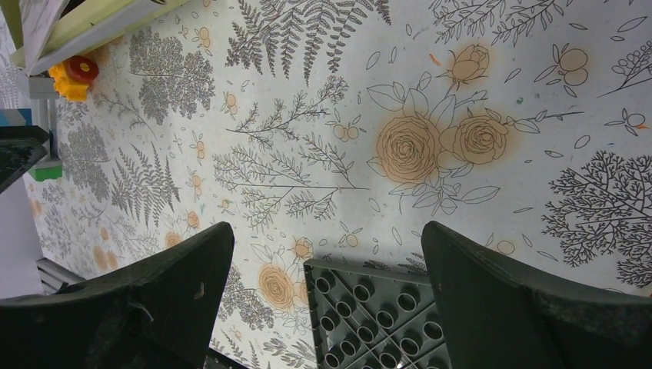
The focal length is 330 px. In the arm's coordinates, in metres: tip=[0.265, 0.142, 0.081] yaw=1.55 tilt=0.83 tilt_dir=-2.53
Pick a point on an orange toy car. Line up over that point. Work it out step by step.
Orange toy car: pixel (75, 72)
Where the gripper would land: (394, 193)
Error right in the image ≈ -0.360 m
Error up in the image ≈ 0.095 m
Image right, in the arm's axes = (cos(yaw), sin(yaw)) = (cos(1.55), sin(1.55)) = (0.021, 1.000)
Image up, in the arm's axes = (-sin(yaw), cos(yaw)) = (-1.000, 0.021)
Move = error right × image right + error up × image up = -0.360 × (0.021, 1.000) + 0.095 × (-1.000, 0.021) = (-0.103, -0.358) m
New position = tip + move = (0.265, 0.142) + (-0.103, -0.358) = (0.162, -0.216) m
Length of the move = √((-0.103)² + (-0.358)²) = 0.373 m
Already lined up (within 0.02 m)? 0.373 ≥ 0.02, so no
